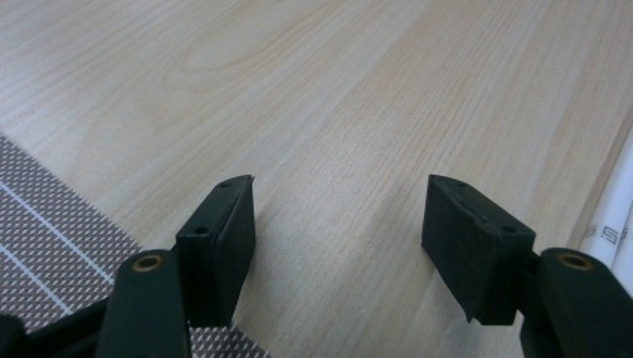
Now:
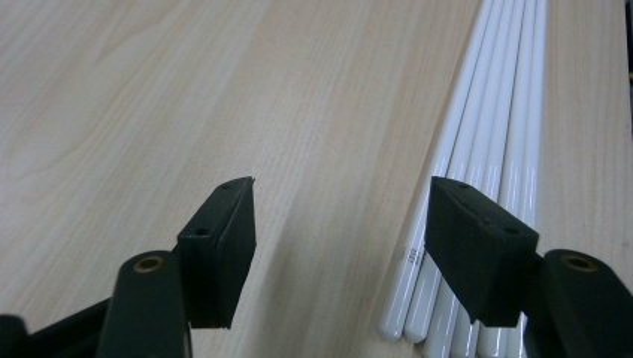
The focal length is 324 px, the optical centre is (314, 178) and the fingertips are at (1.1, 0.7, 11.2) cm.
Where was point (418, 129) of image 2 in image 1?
[600, 122]
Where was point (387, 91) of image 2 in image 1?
[562, 82]
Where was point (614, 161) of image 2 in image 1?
out of view
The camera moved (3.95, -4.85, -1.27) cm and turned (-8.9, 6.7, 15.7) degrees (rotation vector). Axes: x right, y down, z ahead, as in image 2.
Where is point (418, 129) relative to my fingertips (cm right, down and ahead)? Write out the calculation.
Same point in image 1: (600, 122)
Lens distortion: small
Without the rotation = (600, 122) rotated by (8.9, -6.7, -15.7) degrees = (522, 7)
Disparity in y = 7 − 129 = -122 px
Pixels from centre = 7 − 178 = -171 px
Depth = (focal length × move down − pixels from centre × move ahead) / disparity = (324 × (-4.85) − (-171) × (-1.27)) / (-122) = (-1571.4 − 217.17) / (-122) = -1788.57 / (-122) = 14.7 cm
Right of the camera = (x − centre x) × depth / focal length = (418 − 314) × 14.7 / 324 = 4.7 cm
Down from the camera = (y − centre y) × depth / focal length = (129 − 178) × 14.7 / 324 = -2.2 cm
Offset = (right, down, depth) − fingertips = (4.7, -2.2, 14.7) − (1.1, 0.7, 11.2) = (3.6, -2.9, 3.5) cm
Between the fingers? no
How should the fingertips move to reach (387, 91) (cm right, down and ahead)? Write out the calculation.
Same point in image 1: (562, 82)
Lens distortion: small
Without the rotation = (562, 82) rotated by (8.9, -6.7, -15.7) degrees = (482, -26)
Disparity in y = -26 − 91 = -117 px
Pixels from centre = -26 − 178 = -204 px
Depth = (focal length × move down − pixels from centre × move ahead) / disparity = (324 × (-4.85) − (-204) × (-1.27)) / (-117) = (-1571.4 − 259.08) / (-117) = -1830.48 / (-117) = 15.6 cm
Right of the camera = (x − centre x) × depth / focal length = (387 − 314) × 15.6 / 324 = 3.5 cm
Down from the camera = (y − centre y) × depth / focal length = (91 − 178) × 15.6 / 324 = -4.2 cm
Offset = (right, down, depth) − fingertips = (3.5, -4.2, 15.6) − (1.1, 0.7, 11.2) = (2.4, -4.9, 4.4) cm
Between the fingers? no
